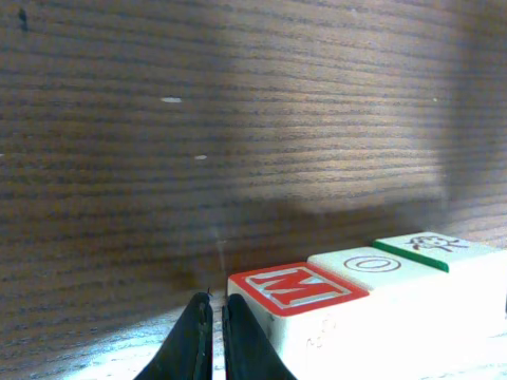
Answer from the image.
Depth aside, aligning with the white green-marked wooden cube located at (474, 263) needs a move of 81mm right and 6mm up.
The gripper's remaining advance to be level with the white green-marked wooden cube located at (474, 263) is 14mm.
